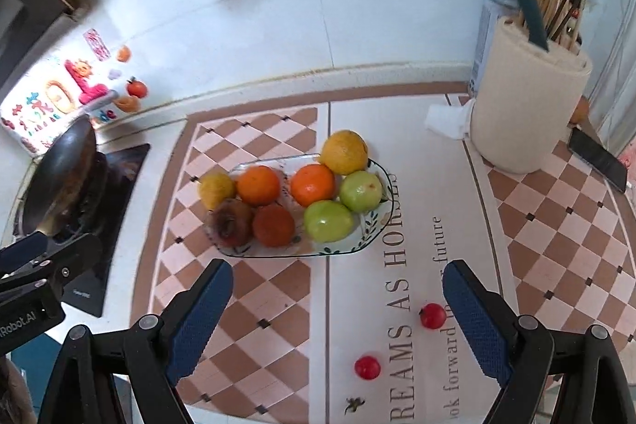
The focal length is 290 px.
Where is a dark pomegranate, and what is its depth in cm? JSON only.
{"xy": [231, 222], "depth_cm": 34.4}
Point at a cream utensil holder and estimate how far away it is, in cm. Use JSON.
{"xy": [526, 101], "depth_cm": 29.3}
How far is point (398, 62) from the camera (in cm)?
50.8
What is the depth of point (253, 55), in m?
0.485
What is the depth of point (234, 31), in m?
0.434
